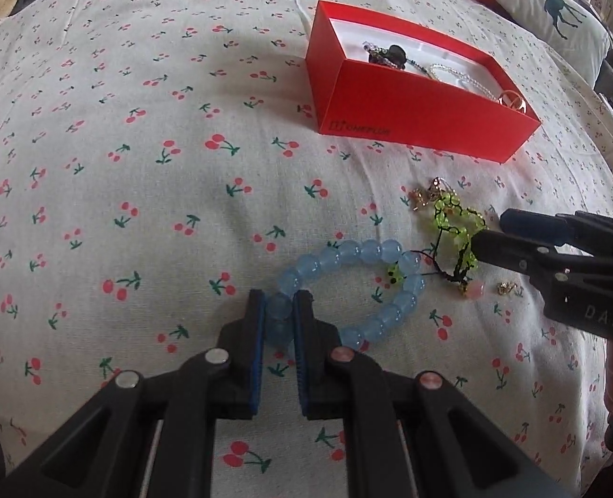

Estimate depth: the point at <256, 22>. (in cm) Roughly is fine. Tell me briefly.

I'd say 21 cm.

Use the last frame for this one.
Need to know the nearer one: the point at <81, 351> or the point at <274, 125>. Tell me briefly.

The point at <81, 351>, it seems.

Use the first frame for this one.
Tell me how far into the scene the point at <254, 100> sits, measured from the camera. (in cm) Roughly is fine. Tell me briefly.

16 cm from the camera.

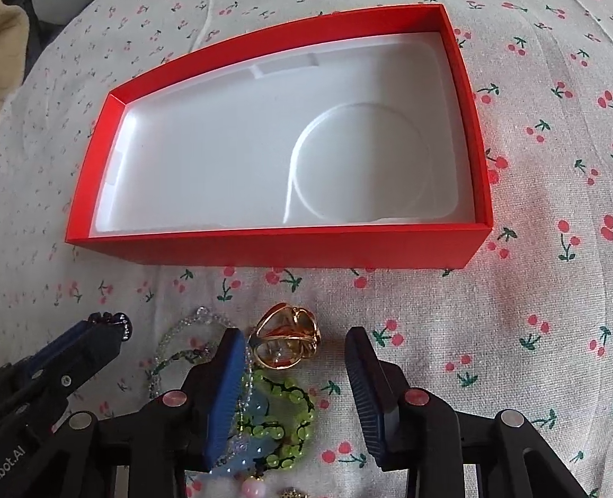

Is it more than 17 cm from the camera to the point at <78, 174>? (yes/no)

Yes.

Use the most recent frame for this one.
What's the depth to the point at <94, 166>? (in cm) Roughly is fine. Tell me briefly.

Depth: 14 cm.

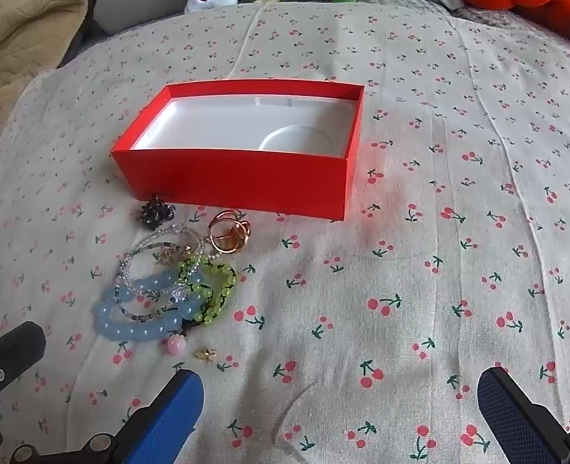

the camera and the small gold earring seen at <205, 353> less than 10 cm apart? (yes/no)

No.

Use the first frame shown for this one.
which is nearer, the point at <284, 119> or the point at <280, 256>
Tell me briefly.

Closer: the point at <280, 256>

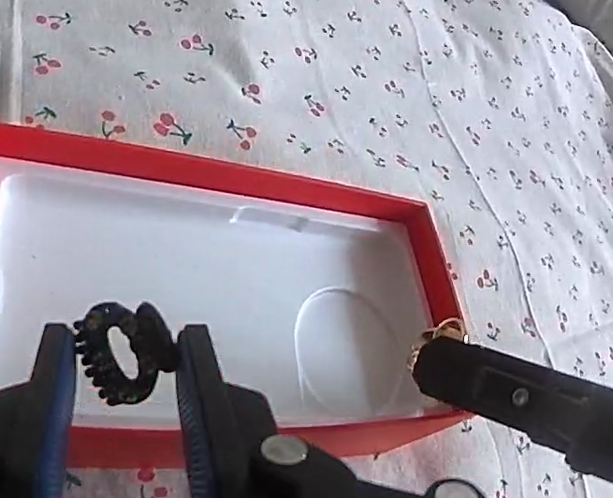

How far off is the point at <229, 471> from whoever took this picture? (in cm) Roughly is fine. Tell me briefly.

8 cm.

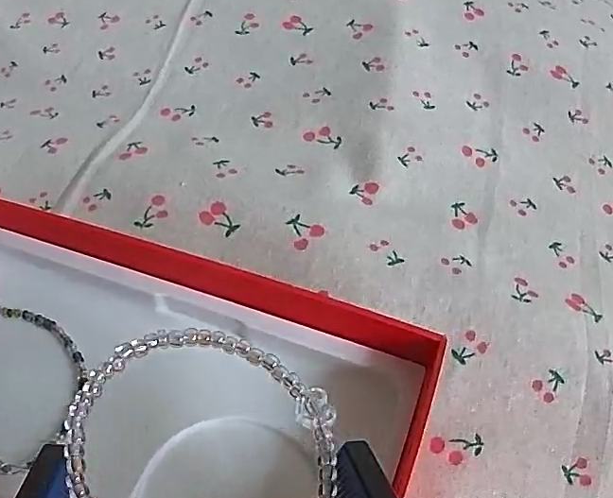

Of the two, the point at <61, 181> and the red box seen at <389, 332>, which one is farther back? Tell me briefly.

The point at <61, 181> is more distant.

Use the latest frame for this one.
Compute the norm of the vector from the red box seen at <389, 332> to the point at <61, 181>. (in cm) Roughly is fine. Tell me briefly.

Estimated: 18 cm.

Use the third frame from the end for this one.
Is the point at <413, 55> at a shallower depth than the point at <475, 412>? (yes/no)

No.

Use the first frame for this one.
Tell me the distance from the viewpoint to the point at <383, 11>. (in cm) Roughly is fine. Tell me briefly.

Roughly 26 cm from the viewpoint.

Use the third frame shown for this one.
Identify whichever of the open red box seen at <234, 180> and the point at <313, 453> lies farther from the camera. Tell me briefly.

The open red box seen at <234, 180>.

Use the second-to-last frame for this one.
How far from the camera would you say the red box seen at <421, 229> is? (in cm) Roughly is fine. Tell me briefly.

24 cm, roughly.

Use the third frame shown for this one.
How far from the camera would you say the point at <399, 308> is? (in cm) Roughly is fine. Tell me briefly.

Maybe 17 cm.

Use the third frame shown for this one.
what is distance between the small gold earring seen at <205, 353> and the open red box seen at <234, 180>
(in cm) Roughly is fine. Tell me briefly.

roughly 11 cm

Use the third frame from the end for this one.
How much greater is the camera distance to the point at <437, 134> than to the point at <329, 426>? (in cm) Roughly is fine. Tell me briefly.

I'd say 13 cm.

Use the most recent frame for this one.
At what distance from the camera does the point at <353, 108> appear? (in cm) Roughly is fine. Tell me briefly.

Somewhere near 28 cm.

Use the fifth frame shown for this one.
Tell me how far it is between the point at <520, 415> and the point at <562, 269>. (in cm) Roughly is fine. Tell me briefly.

Approximately 8 cm.

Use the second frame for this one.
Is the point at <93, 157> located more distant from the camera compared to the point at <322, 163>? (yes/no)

Yes.

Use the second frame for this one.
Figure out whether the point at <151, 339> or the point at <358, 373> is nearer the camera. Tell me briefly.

Looks like the point at <358, 373>.

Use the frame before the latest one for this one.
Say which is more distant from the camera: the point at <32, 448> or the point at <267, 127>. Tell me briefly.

Probably the point at <267, 127>.

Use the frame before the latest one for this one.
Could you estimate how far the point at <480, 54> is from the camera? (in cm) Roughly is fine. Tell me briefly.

47 cm from the camera.

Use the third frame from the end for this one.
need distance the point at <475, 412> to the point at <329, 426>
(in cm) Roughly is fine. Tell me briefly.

Close to 8 cm.

